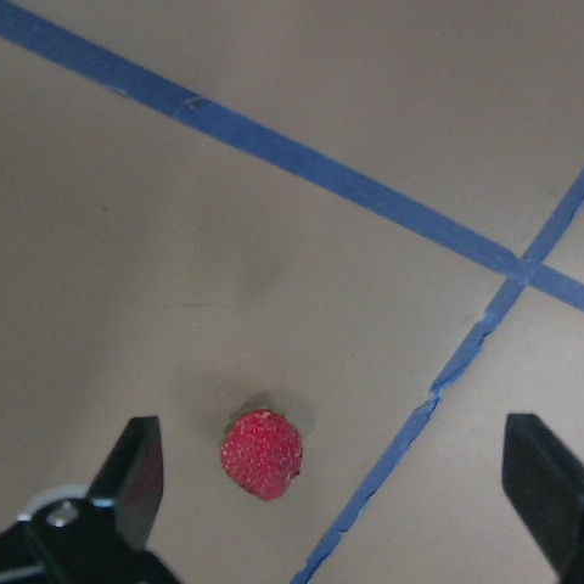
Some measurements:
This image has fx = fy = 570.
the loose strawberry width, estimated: 3.2 centimeters
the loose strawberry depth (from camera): 20.9 centimeters
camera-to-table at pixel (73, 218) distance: 18.1 centimeters
